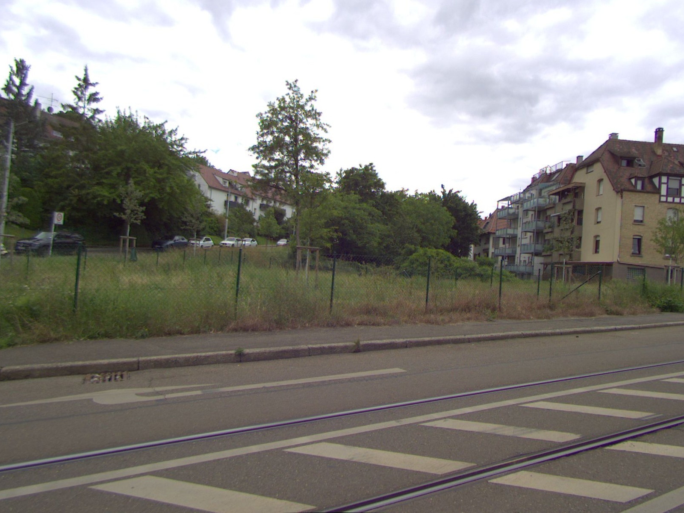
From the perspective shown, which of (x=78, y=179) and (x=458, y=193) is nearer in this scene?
(x=78, y=179)

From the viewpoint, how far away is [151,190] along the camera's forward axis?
34.7 metres

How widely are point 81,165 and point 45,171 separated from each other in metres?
6.80

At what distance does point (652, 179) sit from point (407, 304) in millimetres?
46336

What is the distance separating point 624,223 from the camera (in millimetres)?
43615

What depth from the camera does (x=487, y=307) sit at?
36.7 ft

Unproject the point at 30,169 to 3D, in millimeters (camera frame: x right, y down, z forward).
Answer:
(-30084, -8057, 40263)

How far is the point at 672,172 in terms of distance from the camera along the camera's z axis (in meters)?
43.9

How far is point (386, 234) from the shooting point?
52118 millimetres

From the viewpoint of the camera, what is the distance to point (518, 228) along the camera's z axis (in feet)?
201

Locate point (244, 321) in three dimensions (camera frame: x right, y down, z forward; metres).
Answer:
(-1.92, 1.23, 8.28)

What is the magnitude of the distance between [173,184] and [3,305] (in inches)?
1195

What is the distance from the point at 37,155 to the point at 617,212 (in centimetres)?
5698

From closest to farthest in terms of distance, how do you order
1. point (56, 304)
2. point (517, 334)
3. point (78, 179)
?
point (56, 304)
point (517, 334)
point (78, 179)

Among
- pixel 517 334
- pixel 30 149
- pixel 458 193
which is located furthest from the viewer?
pixel 458 193

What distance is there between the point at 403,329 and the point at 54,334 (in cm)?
624

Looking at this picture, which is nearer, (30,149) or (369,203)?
(30,149)

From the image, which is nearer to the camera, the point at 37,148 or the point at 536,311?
the point at 536,311

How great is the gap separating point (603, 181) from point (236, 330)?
48647 millimetres

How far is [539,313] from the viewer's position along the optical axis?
11890 mm

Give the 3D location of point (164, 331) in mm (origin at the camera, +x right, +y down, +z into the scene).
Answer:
(-3210, 1304, 7567)

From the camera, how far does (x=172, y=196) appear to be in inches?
1473

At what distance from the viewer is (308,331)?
8.03 m
